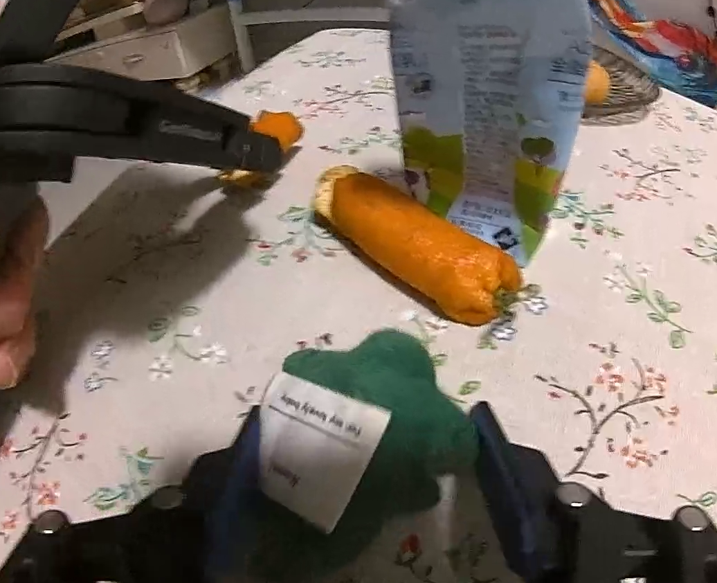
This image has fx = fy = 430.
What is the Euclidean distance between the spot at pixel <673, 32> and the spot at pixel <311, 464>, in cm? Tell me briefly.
Around 115.6 cm, point to point.
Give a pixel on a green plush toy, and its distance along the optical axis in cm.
<392, 379>, 10.5 cm
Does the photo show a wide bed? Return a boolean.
false
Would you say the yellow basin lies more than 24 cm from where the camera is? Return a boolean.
I can't answer that: there isn't a yellow basin in the photo.
